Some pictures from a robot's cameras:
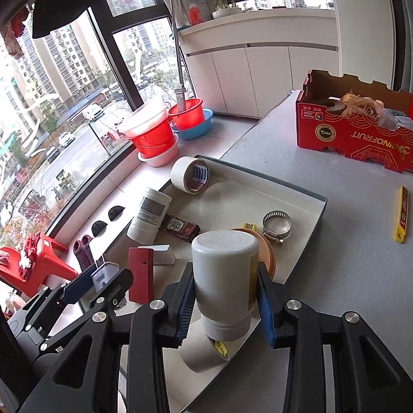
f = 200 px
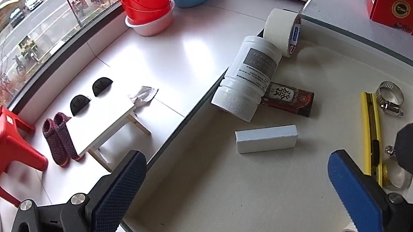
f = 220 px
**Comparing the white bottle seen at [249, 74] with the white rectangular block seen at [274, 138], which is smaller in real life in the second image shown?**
white rectangular block

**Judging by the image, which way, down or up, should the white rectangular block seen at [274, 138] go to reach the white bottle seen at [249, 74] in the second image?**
up

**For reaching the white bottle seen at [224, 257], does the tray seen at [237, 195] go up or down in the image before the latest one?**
down

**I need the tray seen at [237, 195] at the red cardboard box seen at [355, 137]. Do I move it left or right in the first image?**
right

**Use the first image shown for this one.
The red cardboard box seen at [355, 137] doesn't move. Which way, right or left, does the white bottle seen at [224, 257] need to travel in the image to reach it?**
right

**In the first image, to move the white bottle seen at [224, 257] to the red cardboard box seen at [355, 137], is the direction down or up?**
up

